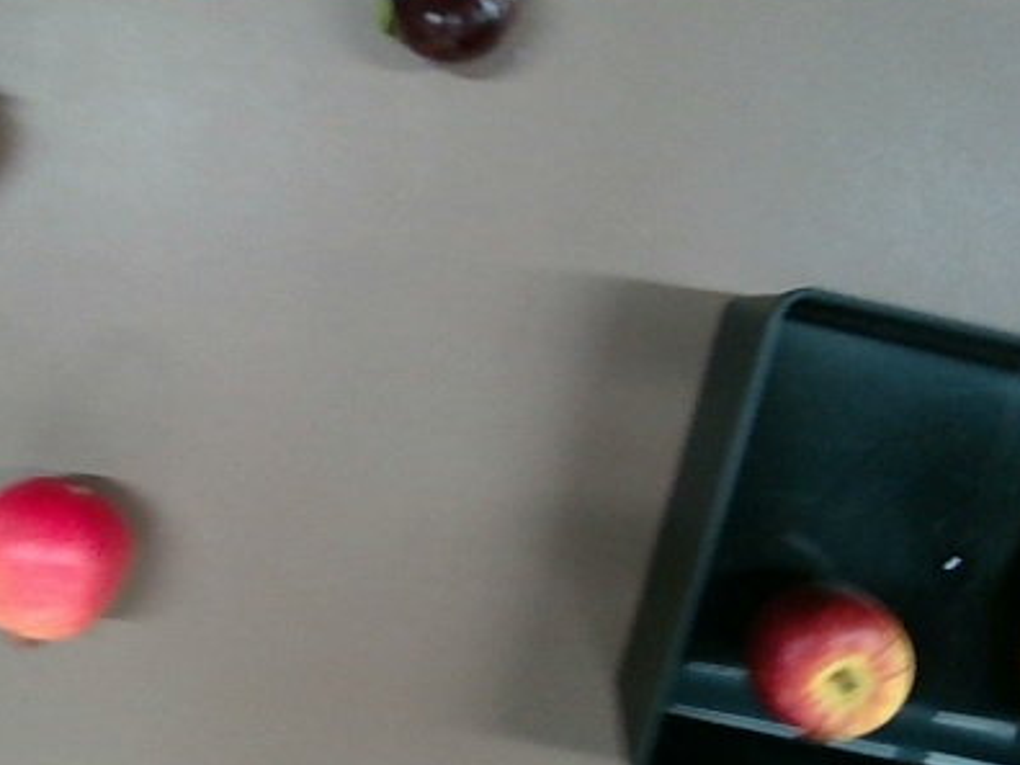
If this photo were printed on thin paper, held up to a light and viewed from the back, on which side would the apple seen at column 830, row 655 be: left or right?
Left.
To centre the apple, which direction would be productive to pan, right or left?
Right.
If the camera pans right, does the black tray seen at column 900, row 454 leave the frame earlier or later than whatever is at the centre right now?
Later.
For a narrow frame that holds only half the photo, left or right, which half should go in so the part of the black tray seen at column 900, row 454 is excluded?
Left.
